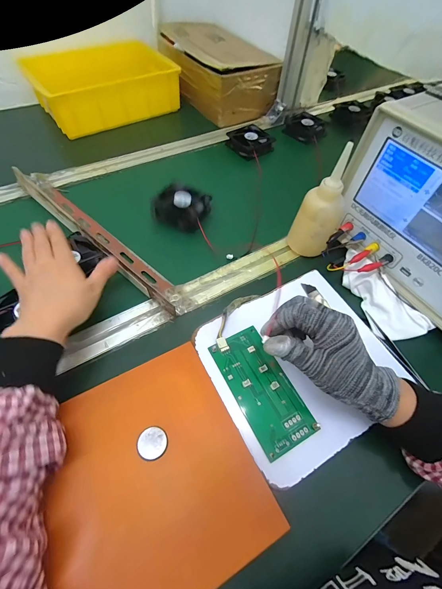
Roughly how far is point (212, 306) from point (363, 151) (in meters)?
0.282

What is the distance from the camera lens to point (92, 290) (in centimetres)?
32.7

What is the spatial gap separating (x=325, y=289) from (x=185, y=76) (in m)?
0.615

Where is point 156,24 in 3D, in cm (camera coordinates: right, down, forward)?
(-15.7, -66.1, 68.0)

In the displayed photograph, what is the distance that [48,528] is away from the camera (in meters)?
0.227

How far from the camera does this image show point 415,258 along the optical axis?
363 millimetres

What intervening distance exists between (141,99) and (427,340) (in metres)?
0.717

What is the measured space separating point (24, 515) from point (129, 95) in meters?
0.712

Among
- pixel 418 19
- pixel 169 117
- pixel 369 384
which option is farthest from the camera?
pixel 169 117

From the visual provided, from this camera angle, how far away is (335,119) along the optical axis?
26.99 inches

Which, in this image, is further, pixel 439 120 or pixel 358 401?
pixel 439 120

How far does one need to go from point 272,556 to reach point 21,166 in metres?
0.827

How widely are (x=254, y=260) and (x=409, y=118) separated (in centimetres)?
24.4

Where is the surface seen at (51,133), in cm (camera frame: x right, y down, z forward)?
(-39.2, -37.1, 64.2)

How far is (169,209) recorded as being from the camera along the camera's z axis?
0.451m

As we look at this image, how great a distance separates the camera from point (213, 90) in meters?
0.610

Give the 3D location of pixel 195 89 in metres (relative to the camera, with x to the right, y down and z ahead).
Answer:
(-0.059, -0.480, 0.651)

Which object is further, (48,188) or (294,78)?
(294,78)

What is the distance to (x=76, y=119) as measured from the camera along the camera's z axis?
0.563m

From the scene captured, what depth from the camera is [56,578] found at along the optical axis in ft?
0.686

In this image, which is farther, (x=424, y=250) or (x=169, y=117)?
(x=169, y=117)

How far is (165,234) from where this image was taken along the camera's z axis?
454 mm

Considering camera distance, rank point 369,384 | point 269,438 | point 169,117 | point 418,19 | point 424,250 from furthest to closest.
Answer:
point 169,117, point 418,19, point 424,250, point 269,438, point 369,384
